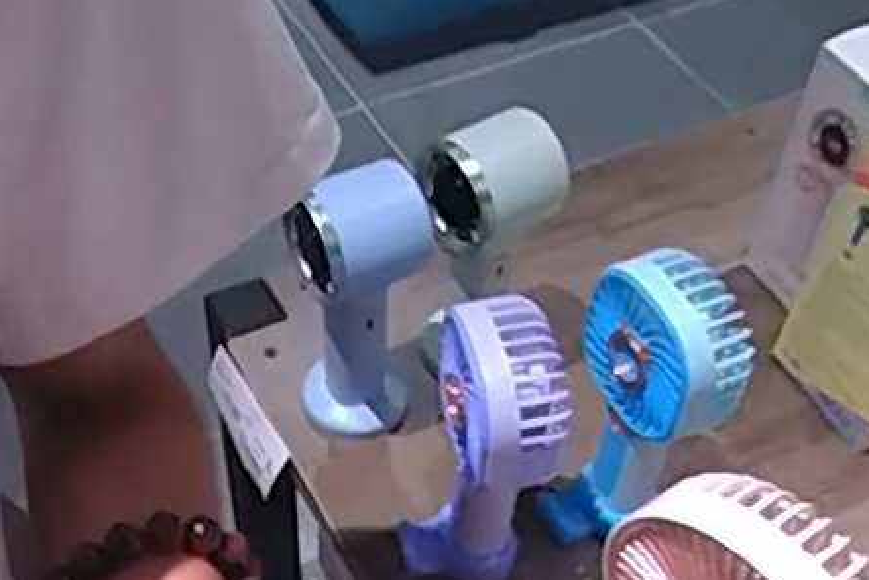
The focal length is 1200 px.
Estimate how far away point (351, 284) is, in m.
0.59
